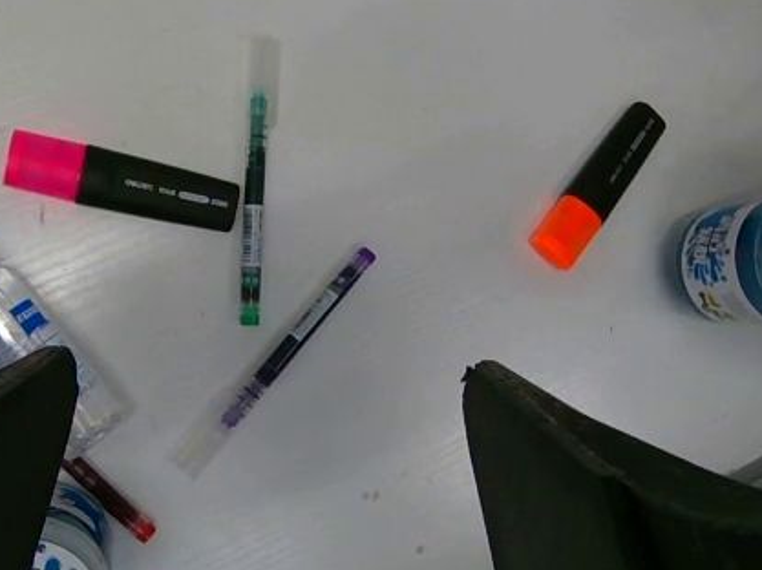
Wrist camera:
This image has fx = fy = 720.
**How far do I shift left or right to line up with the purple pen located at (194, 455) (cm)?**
Left by 4.3 centimetres

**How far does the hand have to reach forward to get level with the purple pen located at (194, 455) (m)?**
0.075 metres

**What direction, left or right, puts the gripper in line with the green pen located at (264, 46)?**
Left

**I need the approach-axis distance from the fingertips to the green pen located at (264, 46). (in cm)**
23.6 centimetres

